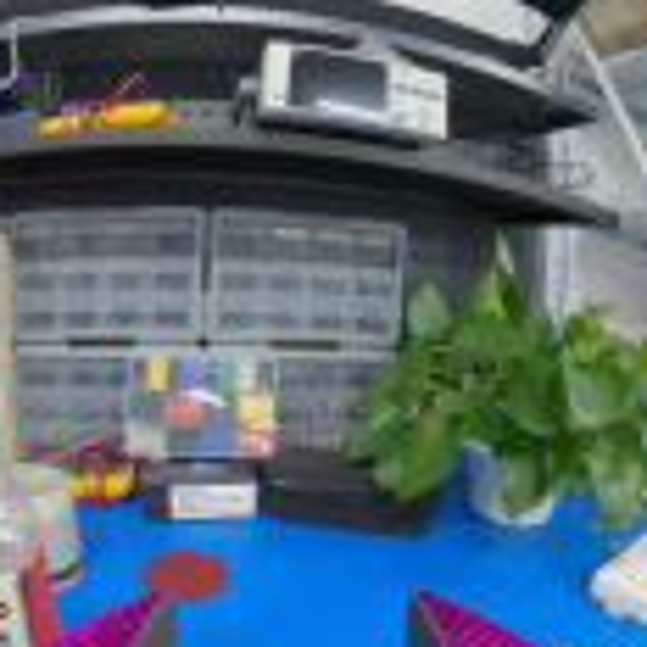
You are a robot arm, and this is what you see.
Estimate the depth separation of pixel 131,75 relative to pixel 292,69.
A) 183 mm
B) 126 mm
C) 267 mm
=> C)
Given 1100 mm, is pixel 142,298 nearer the camera than that?
A) Yes
B) No
=> A)
depth of pixel 393,409
A) 559 mm
B) 1035 mm
=> A)
Please report the distance between the lens and pixel 281,36.
A) 1029 mm
B) 1711 mm
C) 620 mm
=> C)
Estimate depth: pixel 125,281.
A) 619 mm
B) 284 mm
=> A)
What's the range from the camera to pixel 493,644?
A) 54 mm
B) 30 mm
C) 178 mm
D) 98 mm
=> D)
